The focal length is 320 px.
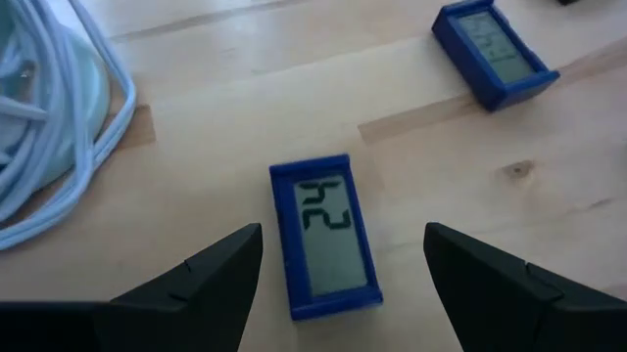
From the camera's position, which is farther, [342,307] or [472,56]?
[472,56]

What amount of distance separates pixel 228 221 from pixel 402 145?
8.8cm

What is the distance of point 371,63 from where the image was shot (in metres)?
0.170

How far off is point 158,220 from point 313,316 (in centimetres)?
7.8

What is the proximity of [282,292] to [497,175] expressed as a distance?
113 mm

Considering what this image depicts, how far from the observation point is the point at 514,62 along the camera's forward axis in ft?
0.527

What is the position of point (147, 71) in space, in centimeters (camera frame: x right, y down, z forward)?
(-8.7, -5.5, 16.2)

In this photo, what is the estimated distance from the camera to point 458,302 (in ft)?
0.280

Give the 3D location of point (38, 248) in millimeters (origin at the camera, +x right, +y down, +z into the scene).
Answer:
(-115, 29, 130)

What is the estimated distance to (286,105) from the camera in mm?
159

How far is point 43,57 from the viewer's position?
129 mm

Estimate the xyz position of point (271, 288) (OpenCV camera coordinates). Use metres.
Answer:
(-0.018, 0.045, 0.128)

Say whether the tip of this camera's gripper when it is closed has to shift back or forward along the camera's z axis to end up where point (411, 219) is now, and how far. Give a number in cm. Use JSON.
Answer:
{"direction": "forward", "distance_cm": 3.2}

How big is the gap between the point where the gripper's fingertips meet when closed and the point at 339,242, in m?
0.015

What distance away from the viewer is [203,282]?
6.5 cm

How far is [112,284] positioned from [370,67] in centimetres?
15.6

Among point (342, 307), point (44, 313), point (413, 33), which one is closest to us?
point (44, 313)

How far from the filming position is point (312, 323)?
125 mm

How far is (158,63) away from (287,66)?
67 millimetres

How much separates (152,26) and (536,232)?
0.220 metres

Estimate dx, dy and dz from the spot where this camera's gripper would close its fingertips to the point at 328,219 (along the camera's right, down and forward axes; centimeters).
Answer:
(-0.5, -0.3, 1.7)

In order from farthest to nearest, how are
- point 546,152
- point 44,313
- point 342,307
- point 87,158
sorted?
point 546,152 → point 87,158 → point 342,307 → point 44,313

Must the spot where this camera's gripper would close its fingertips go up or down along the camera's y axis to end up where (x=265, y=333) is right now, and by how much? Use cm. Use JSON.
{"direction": "down", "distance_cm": 4.1}

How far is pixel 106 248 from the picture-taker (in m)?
0.131

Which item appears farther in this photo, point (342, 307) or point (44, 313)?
point (342, 307)

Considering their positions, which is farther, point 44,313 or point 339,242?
point 339,242

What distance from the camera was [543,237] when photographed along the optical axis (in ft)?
0.463
